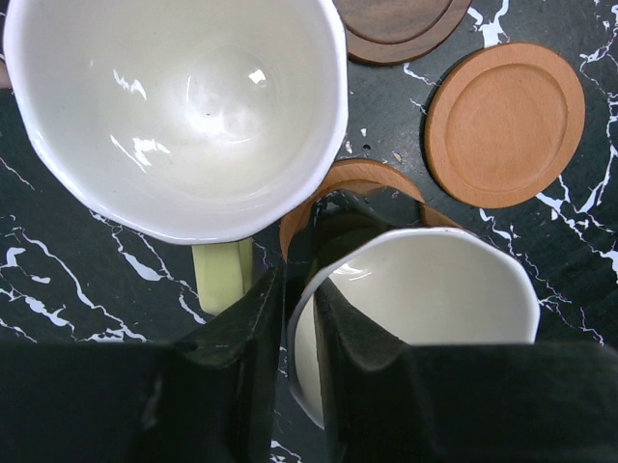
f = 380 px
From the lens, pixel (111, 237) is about 0.227 metres away.
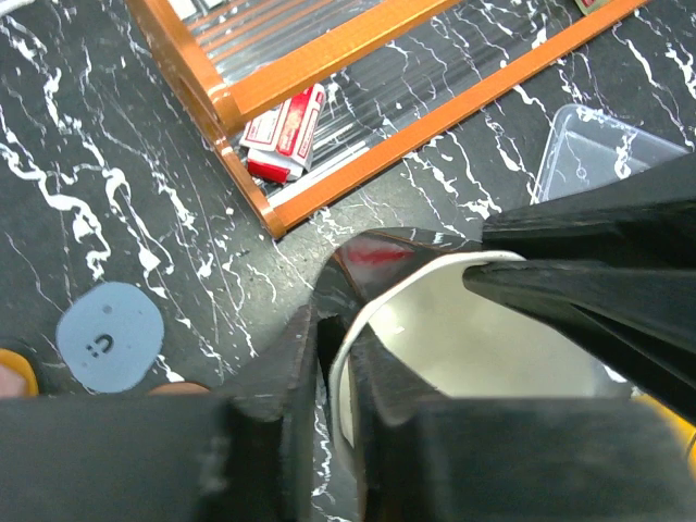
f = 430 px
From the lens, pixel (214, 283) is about 0.368 metres away.
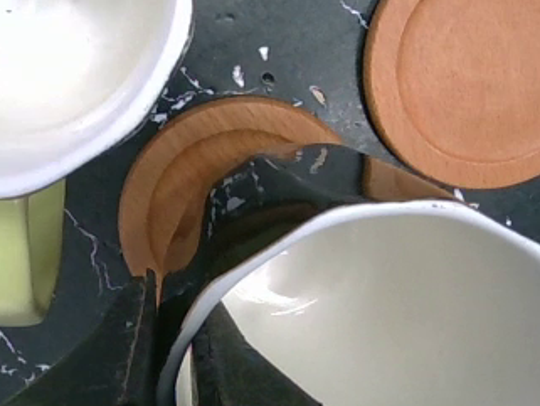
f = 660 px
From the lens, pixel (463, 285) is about 0.146 metres away.
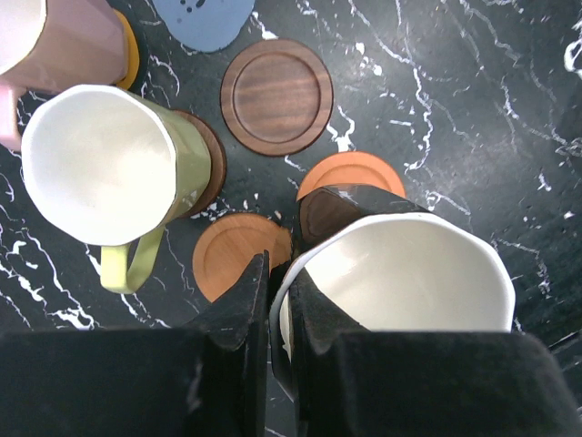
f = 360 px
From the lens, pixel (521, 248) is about 0.297 metres away.
